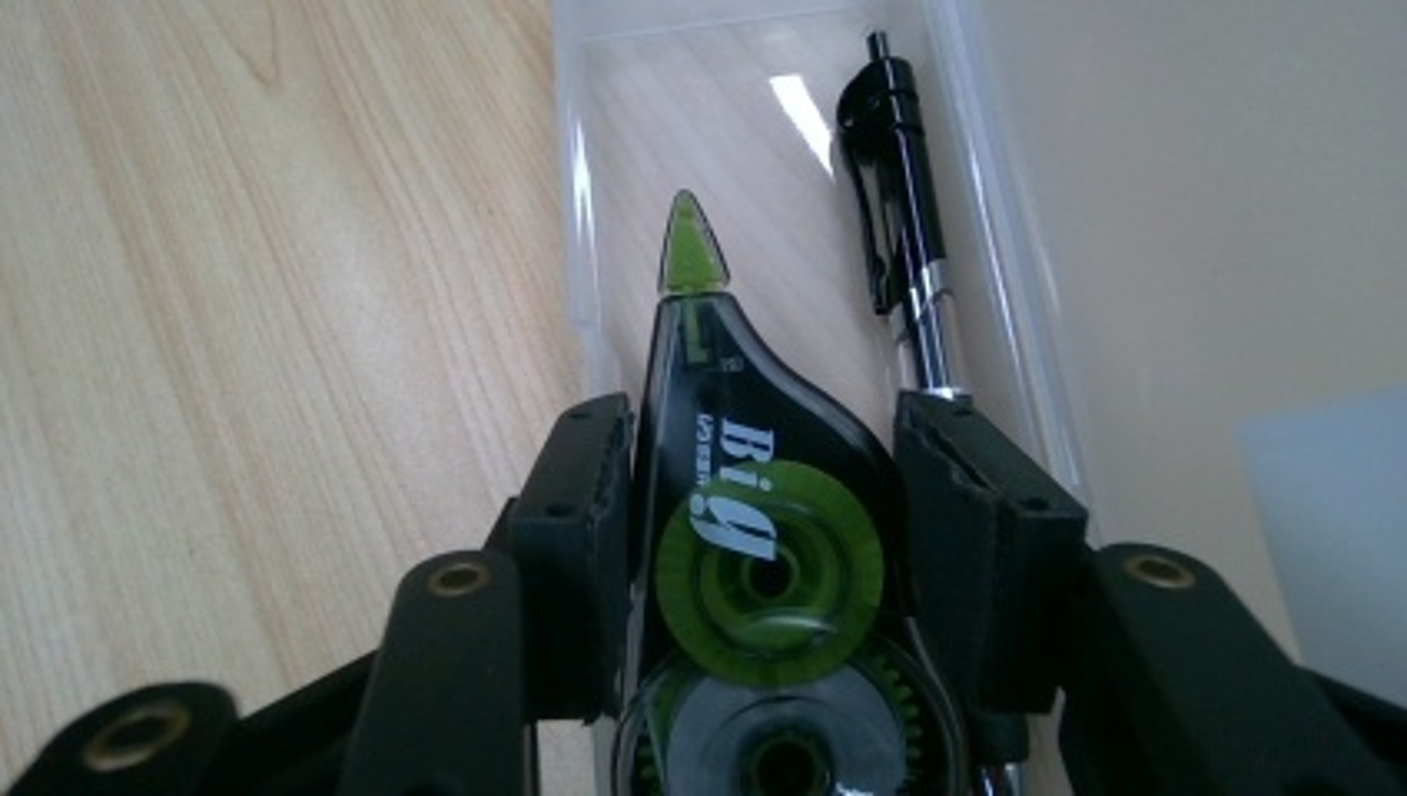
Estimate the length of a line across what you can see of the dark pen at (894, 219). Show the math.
Physical span ≈ 1.4 cm
Endpoints: (863, 225), (938, 211)
Span in pixels = √((938 − 863)² + (225 − 211)²) = 76 px
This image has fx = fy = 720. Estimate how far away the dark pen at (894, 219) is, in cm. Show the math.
Depth = focal length × physical span / span in pixels = 720 × 1.4 / 76 = 13.3 cm
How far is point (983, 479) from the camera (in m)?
0.08
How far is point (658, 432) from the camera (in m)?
0.09
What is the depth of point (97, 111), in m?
0.16
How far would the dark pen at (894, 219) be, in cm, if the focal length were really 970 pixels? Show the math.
Depth = focal length × physical span / span in pixels = 970 × 1.4 / 76 = 17.9 cm
